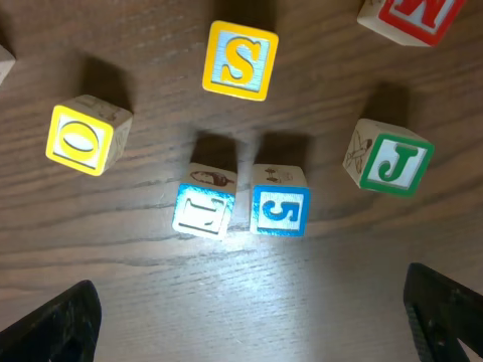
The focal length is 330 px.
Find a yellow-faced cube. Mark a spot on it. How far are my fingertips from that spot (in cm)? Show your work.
Where the fingertips would meet: at (240, 299), depth ≈ 9.5 cm
Yellow-faced cube: at (91, 122), depth ≈ 15.7 cm
Forward = object depth - fingertip depth = 15.7 - 9.5 = 6.2 cm
Right of the fingertips ≈ -7.2 cm
Down from the fingertips ≈ -6.2 cm
Total distance = √(forward² + right² + down²) = √(6.2² + (-7.2)² + (-6.2)²) = 11.3 cm
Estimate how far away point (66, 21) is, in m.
0.166
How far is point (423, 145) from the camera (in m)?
0.158
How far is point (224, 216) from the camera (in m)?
0.176
